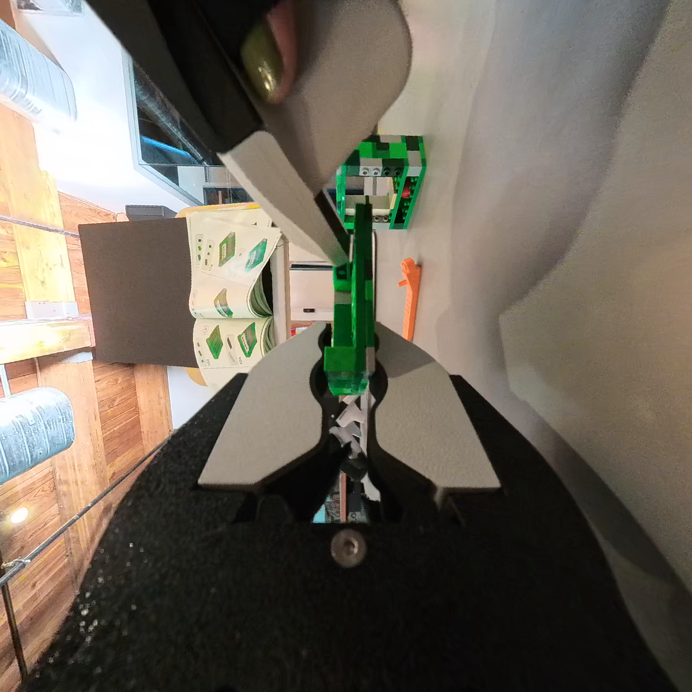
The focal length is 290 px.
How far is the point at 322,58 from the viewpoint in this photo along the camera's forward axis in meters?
0.074

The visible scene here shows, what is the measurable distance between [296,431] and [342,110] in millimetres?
89

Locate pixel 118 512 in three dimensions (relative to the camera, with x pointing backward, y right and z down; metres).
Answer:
(-0.058, -0.045, 0.033)

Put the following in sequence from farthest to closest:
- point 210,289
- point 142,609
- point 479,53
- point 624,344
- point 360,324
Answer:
point 210,289
point 479,53
point 360,324
point 624,344
point 142,609

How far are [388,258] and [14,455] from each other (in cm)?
243.2

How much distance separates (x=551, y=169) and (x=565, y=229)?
0.070 ft

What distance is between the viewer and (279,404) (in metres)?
0.083

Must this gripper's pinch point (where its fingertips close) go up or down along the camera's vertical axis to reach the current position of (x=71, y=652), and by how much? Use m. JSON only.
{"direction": "down", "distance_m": 0.053}

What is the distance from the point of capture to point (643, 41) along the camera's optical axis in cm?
6.4

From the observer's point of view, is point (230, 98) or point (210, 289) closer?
point (230, 98)

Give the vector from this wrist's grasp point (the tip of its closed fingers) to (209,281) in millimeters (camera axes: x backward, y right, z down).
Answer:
(-369, -242, -105)

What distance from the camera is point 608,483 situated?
72mm

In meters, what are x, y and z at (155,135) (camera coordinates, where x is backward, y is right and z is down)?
(-3.493, -2.287, -2.530)

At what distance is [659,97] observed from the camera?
2.39 inches

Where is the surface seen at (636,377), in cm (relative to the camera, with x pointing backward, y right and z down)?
(-6.5, 6.5, 0.7)

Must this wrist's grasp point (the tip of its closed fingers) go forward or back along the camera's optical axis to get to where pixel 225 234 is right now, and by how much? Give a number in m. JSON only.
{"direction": "forward", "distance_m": 0.364}

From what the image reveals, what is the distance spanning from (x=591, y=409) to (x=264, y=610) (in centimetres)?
8.7

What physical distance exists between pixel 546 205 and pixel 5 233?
3746mm

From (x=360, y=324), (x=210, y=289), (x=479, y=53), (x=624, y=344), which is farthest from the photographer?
(x=210, y=289)

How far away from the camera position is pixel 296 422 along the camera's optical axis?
0.255ft

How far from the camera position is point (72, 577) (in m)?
2.973

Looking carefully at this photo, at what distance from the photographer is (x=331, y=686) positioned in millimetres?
37

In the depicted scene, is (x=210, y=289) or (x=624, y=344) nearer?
(x=624, y=344)

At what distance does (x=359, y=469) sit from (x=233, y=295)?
0.380 meters

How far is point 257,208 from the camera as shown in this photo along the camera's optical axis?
48.4cm

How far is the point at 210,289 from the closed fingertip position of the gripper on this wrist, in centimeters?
43.9

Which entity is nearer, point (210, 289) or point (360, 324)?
point (360, 324)
